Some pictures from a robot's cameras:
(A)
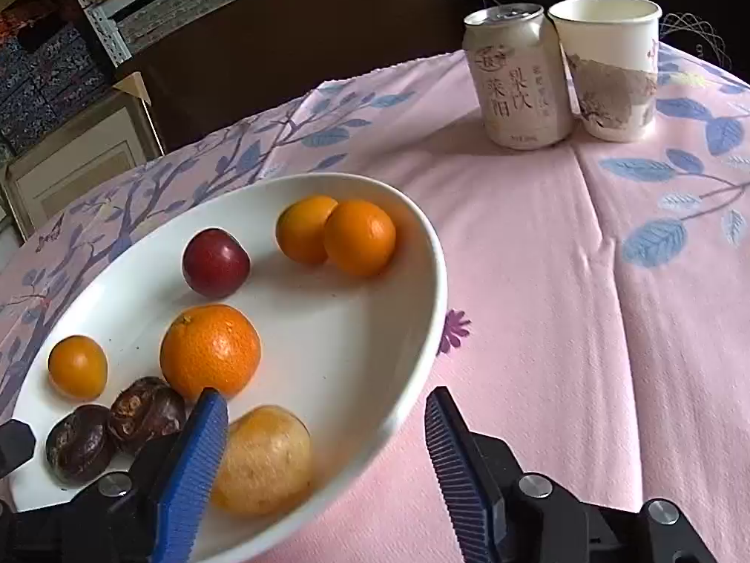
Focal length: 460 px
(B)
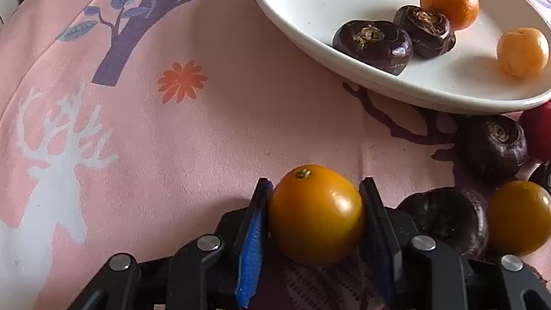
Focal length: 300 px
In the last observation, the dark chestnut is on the right.
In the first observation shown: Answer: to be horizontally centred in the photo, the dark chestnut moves right.
